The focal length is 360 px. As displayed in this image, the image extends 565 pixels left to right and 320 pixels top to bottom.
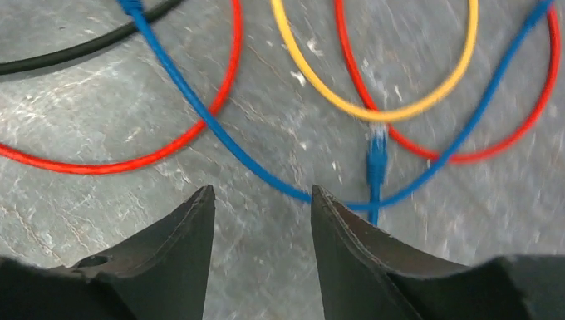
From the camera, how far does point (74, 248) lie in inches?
8.09

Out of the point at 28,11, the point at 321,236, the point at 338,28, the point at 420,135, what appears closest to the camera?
the point at 321,236

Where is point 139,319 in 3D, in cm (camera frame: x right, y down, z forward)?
(-2.4, 2.6, 5.8)

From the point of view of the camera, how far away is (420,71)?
273 millimetres

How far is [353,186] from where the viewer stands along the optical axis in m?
0.26

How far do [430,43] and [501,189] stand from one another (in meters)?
0.13

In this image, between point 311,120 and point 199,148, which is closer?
point 199,148

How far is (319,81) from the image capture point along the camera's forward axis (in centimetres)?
23.2

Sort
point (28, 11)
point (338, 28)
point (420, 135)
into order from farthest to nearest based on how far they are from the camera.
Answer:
point (420, 135) → point (338, 28) → point (28, 11)

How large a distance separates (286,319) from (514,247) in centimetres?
19.7

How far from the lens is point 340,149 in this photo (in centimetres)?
25.4

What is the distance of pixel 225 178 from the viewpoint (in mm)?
231

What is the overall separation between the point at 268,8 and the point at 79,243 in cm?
19.0

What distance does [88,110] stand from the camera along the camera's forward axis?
0.680ft

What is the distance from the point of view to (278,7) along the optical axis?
0.22 metres

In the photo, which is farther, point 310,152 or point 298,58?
point 310,152

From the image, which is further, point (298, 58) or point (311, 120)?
point (311, 120)

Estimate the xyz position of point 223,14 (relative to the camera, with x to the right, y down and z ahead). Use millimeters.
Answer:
(-39, -95, 230)

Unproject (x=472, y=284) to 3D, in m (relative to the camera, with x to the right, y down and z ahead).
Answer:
(0.020, 0.013, 0.040)

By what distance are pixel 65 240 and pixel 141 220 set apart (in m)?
0.04

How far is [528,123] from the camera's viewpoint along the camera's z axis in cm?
29.9

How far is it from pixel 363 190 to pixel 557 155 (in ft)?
0.60

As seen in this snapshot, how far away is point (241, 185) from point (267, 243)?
0.04 m
